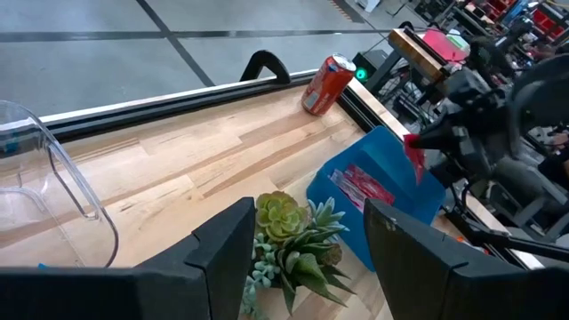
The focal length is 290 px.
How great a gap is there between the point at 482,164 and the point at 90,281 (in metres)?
0.432

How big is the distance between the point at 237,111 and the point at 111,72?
1432 millimetres

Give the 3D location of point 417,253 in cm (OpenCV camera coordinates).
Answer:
(3.2, 2.2, 7.0)

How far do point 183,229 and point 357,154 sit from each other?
1.282ft

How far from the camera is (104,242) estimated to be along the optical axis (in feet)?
0.964

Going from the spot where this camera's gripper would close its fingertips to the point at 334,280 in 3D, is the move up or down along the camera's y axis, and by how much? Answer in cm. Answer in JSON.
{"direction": "down", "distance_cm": 10.3}

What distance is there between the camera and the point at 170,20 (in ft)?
7.000

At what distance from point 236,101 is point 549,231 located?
2.001m

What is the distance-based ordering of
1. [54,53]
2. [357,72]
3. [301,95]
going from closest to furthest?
[301,95], [54,53], [357,72]

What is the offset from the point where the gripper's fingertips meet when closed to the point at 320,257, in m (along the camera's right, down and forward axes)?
(0.024, 0.077, 0.182)

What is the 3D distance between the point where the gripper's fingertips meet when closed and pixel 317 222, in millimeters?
225

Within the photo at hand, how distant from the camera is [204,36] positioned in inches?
87.56

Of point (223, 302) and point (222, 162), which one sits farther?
point (222, 162)

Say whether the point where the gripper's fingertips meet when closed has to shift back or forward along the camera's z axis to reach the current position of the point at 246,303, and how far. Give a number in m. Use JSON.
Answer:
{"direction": "forward", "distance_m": 0.193}

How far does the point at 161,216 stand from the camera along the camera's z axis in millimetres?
338

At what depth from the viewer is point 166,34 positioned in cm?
201.8

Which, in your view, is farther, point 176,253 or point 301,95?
point 301,95

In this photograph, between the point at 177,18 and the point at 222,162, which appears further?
the point at 177,18

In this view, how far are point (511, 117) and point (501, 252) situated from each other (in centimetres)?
38.7

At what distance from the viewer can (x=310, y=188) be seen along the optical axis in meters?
0.454

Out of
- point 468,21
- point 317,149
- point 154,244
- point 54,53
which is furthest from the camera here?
point 468,21

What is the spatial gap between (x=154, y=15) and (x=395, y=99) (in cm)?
203.0

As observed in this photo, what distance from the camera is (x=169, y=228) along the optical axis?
1.096 feet

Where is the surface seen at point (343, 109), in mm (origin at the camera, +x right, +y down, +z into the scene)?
(140, -129, 706)

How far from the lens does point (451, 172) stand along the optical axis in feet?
1.955

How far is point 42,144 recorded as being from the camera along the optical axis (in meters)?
0.257

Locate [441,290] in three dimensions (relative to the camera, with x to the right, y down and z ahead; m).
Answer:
(0.034, 0.028, 0.062)
